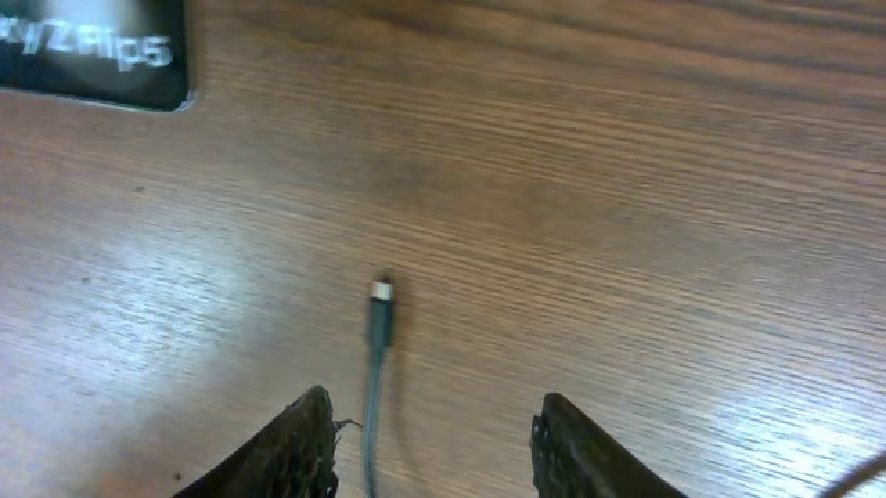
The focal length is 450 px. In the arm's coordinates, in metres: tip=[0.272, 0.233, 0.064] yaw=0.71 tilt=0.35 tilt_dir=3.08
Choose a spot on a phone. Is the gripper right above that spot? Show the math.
Phone: at (97, 50)
Where the gripper would land: (491, 304)
Gap right in the image ≈ -0.168 m
Gap up in the image ≈ 0.098 m
Image right, in the arm's axes = (cos(yaw), sin(yaw)) = (cos(0.71), sin(0.71)) = (0.758, 0.652)
Image up, in the arm's axes = (-sin(yaw), cos(yaw)) = (-0.652, 0.758)
Move = gap right · image right + gap up · image up = -0.168 · (0.758, 0.652) + 0.098 · (-0.652, 0.758) = (-0.191, -0.035) m
New position = tip + move = (0.272, 0.233) + (-0.191, -0.035) = (0.081, 0.198) m
Length of the move = √((-0.191)² + (-0.035)²) = 0.194 m
Lined up (within 0.02 m)? 0.194 ≥ 0.02, so no
